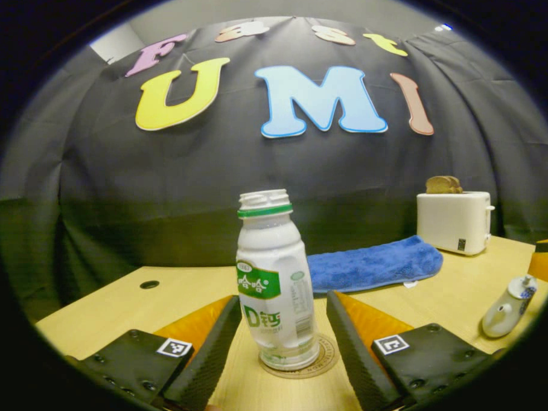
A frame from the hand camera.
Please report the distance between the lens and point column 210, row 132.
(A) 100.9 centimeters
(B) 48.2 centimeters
B
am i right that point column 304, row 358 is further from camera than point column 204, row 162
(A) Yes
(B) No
B
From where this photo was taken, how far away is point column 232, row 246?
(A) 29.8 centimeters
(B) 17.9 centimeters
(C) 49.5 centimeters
C
